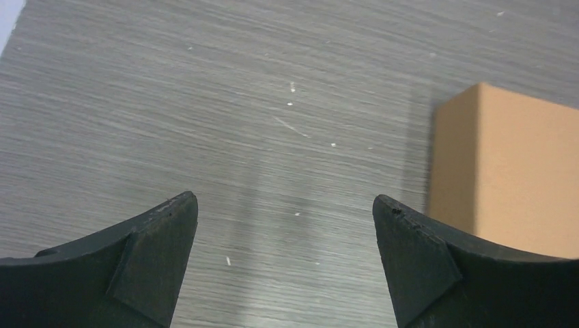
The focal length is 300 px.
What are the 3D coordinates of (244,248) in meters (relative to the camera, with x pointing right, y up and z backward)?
(-0.038, -0.069, -0.246)

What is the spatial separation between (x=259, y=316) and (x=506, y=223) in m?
0.205

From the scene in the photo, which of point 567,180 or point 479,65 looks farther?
point 479,65

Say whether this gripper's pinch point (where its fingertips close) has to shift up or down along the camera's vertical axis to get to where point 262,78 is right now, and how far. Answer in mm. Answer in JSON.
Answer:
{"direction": "up", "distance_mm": 100}

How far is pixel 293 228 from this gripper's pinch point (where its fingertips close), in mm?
113

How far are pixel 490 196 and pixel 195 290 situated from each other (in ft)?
0.791

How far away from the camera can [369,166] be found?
27.8 cm

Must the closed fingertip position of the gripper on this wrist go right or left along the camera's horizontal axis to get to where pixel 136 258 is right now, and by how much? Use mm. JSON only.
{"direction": "left", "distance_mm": 44}

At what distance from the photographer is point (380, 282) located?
0.850 feet

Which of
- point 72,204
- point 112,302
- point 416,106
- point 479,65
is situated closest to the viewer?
point 112,302

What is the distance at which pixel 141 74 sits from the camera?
0.852 feet

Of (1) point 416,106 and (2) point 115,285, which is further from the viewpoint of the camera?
(1) point 416,106

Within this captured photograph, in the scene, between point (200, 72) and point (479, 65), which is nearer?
point (200, 72)

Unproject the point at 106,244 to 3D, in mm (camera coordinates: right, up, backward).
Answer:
(-52, -22, -83)

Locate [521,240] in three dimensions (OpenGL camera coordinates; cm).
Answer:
(17.5, -5.6, -22.0)

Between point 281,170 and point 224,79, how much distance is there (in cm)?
9.9

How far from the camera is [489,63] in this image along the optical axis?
1.069 feet

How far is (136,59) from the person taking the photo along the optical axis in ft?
0.859

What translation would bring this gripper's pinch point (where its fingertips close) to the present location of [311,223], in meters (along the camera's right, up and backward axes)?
(0.021, -0.033, -0.110)

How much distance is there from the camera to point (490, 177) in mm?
227

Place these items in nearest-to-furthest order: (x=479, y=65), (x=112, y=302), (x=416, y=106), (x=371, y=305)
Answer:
(x=112, y=302)
(x=371, y=305)
(x=416, y=106)
(x=479, y=65)

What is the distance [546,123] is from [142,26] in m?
0.364

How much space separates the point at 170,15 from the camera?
27.5 cm

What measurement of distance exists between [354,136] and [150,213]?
8.24 inches

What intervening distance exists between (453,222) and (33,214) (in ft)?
1.097

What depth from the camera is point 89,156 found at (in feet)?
0.786

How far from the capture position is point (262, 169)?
26.2 cm
